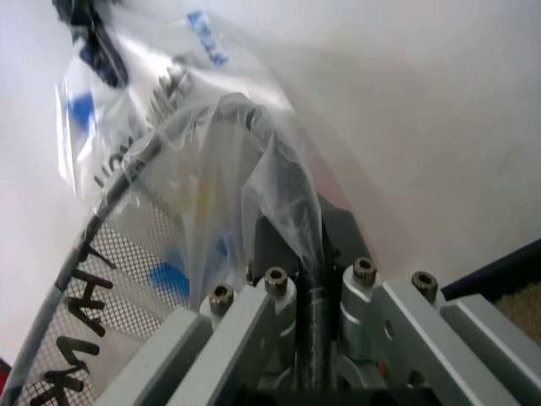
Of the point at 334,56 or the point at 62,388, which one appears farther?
the point at 334,56

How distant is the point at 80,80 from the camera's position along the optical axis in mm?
370

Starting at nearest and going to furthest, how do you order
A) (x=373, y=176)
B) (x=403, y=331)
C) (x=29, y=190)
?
(x=403, y=331) → (x=373, y=176) → (x=29, y=190)

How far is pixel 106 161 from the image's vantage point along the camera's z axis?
389 millimetres

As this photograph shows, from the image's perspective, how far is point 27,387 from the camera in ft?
0.57

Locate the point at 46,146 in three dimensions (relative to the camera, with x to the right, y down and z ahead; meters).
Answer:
(-0.364, -0.074, 0.448)

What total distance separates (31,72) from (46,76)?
2.4 cm

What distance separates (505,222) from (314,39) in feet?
1.02

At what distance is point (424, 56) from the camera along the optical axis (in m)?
0.31

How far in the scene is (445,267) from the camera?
40.1 centimetres

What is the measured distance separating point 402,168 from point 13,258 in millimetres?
747

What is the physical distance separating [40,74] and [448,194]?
0.59 meters

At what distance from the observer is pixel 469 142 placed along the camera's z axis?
33.3 centimetres

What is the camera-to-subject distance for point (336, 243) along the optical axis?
106 millimetres

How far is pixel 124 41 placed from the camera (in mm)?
319

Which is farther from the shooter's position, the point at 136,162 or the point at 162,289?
the point at 162,289

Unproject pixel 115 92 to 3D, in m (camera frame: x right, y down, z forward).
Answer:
(-0.202, -0.114, 0.363)

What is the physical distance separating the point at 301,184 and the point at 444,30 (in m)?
0.29

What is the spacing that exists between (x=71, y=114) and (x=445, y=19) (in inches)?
18.82

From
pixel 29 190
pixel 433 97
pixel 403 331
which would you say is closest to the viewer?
pixel 403 331

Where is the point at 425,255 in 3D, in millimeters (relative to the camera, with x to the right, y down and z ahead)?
(232, 54, 399)

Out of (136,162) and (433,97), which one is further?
(433,97)

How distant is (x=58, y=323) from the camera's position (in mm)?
190
